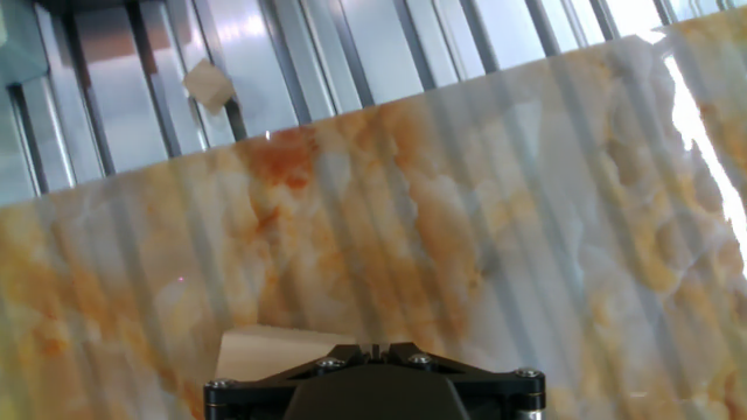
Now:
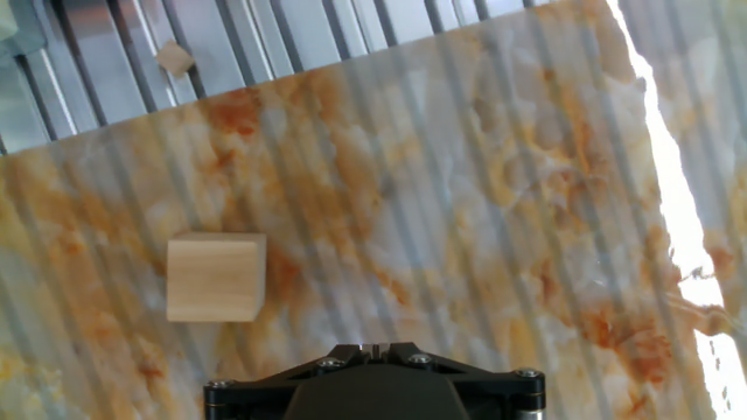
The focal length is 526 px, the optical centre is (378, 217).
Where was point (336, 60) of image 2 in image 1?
[418, 90]
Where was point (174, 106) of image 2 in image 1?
[204, 150]
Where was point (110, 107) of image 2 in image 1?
[121, 153]
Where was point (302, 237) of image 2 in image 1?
[370, 332]
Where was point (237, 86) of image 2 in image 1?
[288, 125]
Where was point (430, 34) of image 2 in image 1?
[541, 57]
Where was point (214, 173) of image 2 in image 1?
[252, 239]
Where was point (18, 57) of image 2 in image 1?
[12, 88]
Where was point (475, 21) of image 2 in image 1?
[600, 41]
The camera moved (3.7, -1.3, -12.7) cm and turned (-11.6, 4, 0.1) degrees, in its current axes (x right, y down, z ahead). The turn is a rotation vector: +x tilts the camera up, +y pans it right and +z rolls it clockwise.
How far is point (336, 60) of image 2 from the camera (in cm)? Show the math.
Match in image 1: (418, 90)
Lens distortion: small
Without the rotation = (418, 90) rotated by (11.6, -4, -0.1) degrees = (382, -30)
Disparity in y = -30 - 60 = -90 px
Pixels from centre = -30 - 217 = -247 px
Depth = (focal length * move down - pixels from centre * move ahead) / disparity = (526 * (-1.3) - (-247) * (-12.7)) / (-90) = (-683.8 - 3136.9) / (-90) = -3820.7 / (-90) = 42.5 cm
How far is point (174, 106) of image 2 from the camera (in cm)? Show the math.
Match in image 1: (204, 150)
Lens distortion: small
Without the rotation = (204, 150) rotated by (11.6, -4, -0.1) degrees = (152, 34)
Disparity in y = 34 - 106 = -72 px
Pixels from centre = 34 - 217 = -183 px
Depth = (focal length * move down - pixels from centre * move ahead) / disparity = (526 * (-1.3) - (-183) * (-12.7)) / (-72) = (-683.8 - 2324.1) / (-72) = -3007.9 / (-72) = 41.8 cm
